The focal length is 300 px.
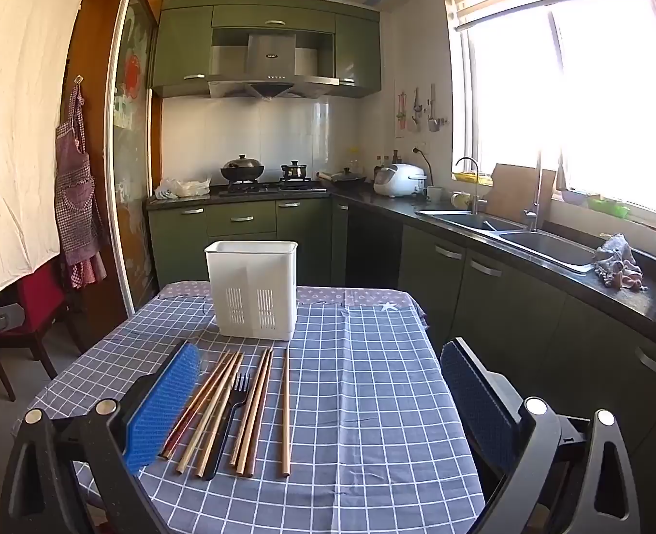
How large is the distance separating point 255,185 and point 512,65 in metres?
1.922

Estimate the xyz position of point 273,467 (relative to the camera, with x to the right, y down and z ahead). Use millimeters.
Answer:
(-54, 210, 258)

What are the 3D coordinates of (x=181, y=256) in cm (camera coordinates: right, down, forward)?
(-99.2, -6.6, 184.5)

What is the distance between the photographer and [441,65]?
59.00 inches

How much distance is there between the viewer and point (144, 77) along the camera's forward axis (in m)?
1.421

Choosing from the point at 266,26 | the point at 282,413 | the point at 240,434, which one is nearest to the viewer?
the point at 240,434

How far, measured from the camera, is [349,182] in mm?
2254

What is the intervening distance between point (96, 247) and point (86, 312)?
440 mm

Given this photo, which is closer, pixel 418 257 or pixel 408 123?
pixel 418 257

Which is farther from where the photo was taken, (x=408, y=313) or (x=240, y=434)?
(x=408, y=313)

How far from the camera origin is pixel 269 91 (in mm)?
1936

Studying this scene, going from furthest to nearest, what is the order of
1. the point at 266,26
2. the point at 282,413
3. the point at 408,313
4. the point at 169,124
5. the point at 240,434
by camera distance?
the point at 169,124 > the point at 266,26 > the point at 408,313 > the point at 282,413 > the point at 240,434

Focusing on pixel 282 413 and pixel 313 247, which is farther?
pixel 313 247

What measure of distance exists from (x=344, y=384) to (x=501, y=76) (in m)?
1.771

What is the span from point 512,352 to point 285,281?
0.710 meters

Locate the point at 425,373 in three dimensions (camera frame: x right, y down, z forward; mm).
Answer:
(146, 159, 410)

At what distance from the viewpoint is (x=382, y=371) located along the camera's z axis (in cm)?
41.9

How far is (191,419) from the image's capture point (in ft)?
1.000

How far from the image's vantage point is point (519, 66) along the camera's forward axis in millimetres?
1073

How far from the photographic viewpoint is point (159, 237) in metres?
1.748

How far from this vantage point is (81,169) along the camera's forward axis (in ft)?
3.149

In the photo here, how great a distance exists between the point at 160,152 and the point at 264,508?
2.461 meters

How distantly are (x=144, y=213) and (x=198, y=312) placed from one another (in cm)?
150.6
